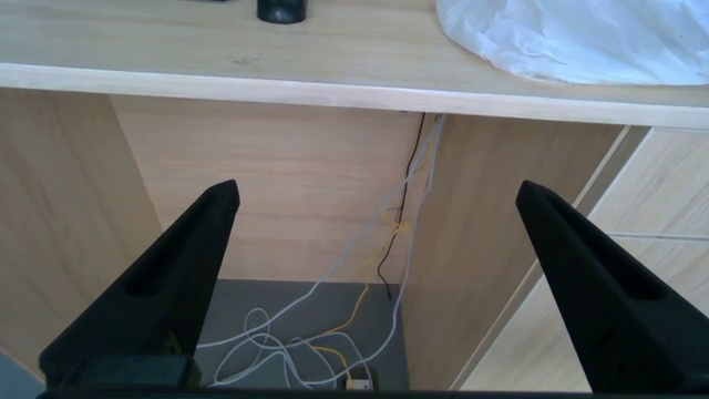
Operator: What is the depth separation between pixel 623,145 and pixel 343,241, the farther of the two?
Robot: 80.9 centimetres.
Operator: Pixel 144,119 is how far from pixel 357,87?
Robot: 76.1 centimetres.
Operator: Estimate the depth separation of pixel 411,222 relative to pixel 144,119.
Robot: 22.5 centimetres.
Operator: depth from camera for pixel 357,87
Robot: 27.0 centimetres.
